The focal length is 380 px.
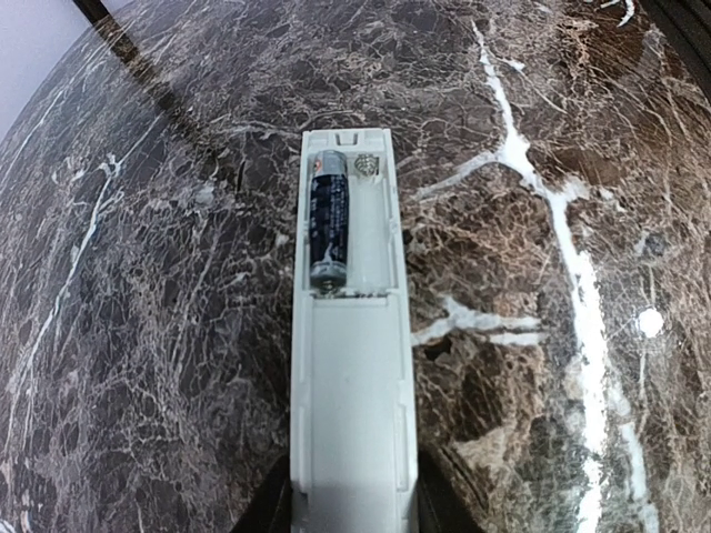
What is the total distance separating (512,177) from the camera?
0.413 ft

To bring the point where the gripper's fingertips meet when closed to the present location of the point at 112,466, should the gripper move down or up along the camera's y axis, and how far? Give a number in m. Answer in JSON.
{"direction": "down", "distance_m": 0.026}

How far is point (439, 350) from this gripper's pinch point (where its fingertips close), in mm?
42

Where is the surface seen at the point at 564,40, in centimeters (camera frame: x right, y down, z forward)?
(11.2, -11.7, 14.9)

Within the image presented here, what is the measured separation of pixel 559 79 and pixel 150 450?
230 mm

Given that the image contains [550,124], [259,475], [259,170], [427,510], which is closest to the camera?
[427,510]

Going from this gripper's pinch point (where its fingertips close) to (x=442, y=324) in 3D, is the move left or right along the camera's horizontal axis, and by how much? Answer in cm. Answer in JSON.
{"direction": "right", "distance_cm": 2.7}

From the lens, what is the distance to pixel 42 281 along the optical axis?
0.595 feet

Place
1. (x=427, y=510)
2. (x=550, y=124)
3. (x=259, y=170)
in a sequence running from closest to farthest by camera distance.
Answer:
(x=427, y=510) < (x=550, y=124) < (x=259, y=170)

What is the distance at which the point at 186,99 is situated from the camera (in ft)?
0.69

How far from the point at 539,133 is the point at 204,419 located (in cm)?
16.4

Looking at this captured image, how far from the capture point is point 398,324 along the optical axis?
92mm

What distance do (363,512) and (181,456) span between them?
0.252 feet

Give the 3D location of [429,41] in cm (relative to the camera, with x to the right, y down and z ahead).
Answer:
(4.3, -11.8, 17.1)

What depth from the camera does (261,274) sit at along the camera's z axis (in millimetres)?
137

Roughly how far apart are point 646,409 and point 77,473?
216 mm

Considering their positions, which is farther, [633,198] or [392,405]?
[633,198]

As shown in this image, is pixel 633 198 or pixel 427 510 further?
pixel 633 198

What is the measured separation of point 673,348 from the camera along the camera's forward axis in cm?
8.6

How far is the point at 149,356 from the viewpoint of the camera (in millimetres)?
136

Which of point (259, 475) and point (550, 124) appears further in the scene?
point (550, 124)

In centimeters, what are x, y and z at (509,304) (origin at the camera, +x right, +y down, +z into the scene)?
(4.9, 1.1, 10.8)

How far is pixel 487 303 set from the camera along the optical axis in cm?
11.1

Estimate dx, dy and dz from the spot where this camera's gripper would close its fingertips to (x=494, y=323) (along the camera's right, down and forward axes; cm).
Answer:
(4.2, -3.7, 1.5)

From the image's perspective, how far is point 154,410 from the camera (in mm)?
126

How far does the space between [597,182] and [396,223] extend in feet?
0.26

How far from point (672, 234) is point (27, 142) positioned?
52.3 centimetres
